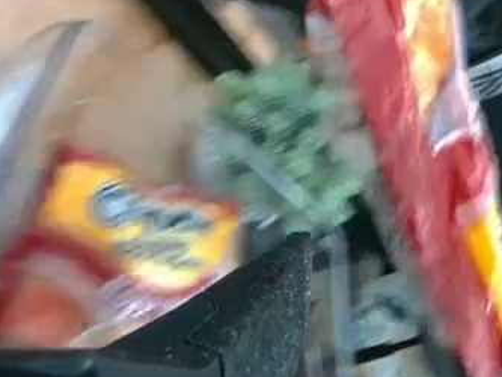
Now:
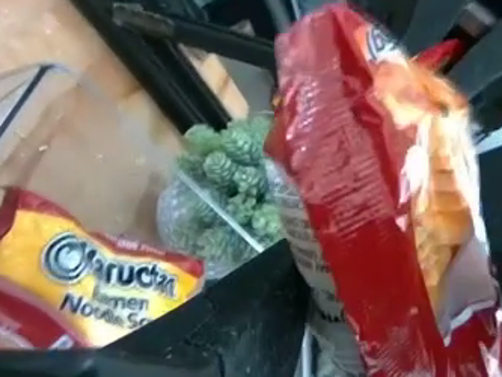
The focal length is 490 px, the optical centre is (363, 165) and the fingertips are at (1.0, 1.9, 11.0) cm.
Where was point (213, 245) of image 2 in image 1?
[247, 189]
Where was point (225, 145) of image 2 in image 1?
[254, 91]
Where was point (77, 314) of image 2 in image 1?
[126, 256]
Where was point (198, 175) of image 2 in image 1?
[229, 122]
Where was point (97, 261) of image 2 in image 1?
[138, 209]
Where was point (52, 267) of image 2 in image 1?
[99, 215]
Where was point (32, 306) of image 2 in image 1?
[86, 251]
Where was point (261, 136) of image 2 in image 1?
[289, 78]
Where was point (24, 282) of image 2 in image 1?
[77, 229]
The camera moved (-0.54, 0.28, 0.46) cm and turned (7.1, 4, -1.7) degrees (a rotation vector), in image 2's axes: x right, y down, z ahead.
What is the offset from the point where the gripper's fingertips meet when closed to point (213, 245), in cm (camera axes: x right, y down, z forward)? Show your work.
Match in image 1: (247, 189)
Lens distortion: small
Without the rotation = (247, 189) rotated by (-7.1, -4, 1.7) degrees = (207, 248)
Shift in x = 207 - 213 = -6 px, too small to triangulate
Depth by eye: about 32.9 cm
Right of the camera = (x - centre x) * depth / focal length = (213 - 363) * 32.9 / 490 = -10.1 cm
Down from the camera = (y - centre y) * depth / focal length = (245 - 165) * 32.9 / 490 = 5.4 cm
Offset = (right, down, depth) - fingertips = (-10.1, 5.4, 32.9) - (1.0, 1.9, 11.0) = (-11.1, 3.5, 21.9) cm
Between the fingers? no
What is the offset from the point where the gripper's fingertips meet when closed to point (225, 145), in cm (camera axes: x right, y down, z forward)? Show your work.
Match in image 1: (254, 91)
Lens distortion: small
Without the rotation = (254, 91) rotated by (-7.1, -4, 1.7) degrees = (220, 148)
Shift in x = 220 - 225 = -5 px, too small to triangulate
Depth by eye: about 34.2 cm
Right of the camera = (x - centre x) * depth / focal length = (225 - 363) * 34.2 / 490 = -9.6 cm
Down from the camera = (y - centre y) * depth / focal length = (145 - 165) * 34.2 / 490 = -1.4 cm
Offset = (right, down, depth) - fingertips = (-9.6, -1.4, 34.2) - (1.0, 1.9, 11.0) = (-10.6, -3.3, 23.2) cm
Between the fingers? no
